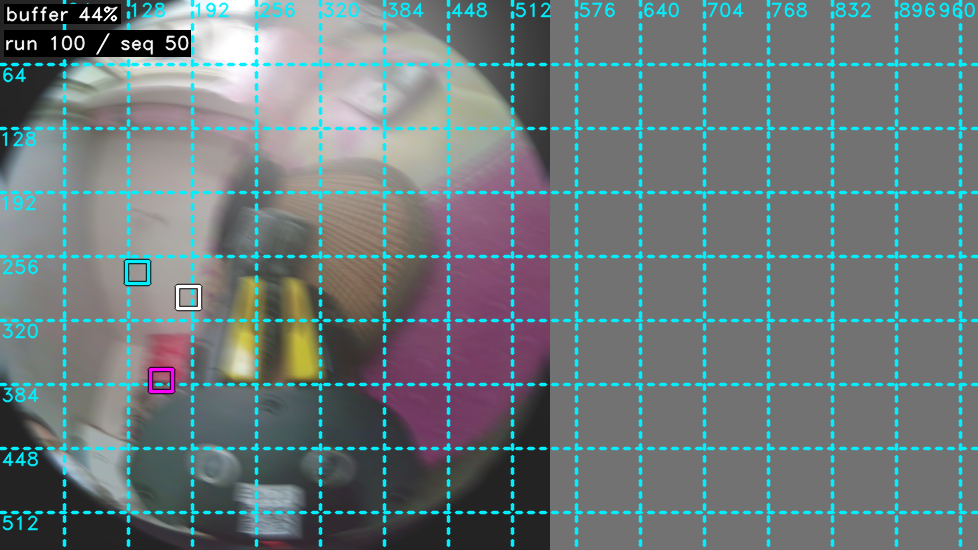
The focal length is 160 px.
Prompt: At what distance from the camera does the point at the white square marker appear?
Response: 8.3 feet.

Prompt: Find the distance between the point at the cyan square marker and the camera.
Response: 6.5 feet.

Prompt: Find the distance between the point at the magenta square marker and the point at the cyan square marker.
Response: 6.5 feet.

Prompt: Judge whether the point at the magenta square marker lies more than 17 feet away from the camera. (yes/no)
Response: No.

